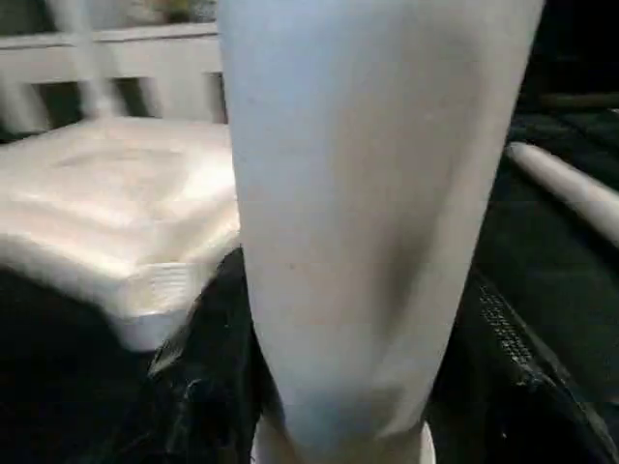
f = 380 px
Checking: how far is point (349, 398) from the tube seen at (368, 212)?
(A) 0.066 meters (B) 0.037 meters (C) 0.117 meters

B

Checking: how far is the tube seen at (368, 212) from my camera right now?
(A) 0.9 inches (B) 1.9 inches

B

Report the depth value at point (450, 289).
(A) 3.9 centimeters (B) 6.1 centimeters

B

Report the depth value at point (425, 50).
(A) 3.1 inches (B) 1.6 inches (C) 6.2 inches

B

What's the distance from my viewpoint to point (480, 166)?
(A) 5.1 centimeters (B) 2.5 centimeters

A

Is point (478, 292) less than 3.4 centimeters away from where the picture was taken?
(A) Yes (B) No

B

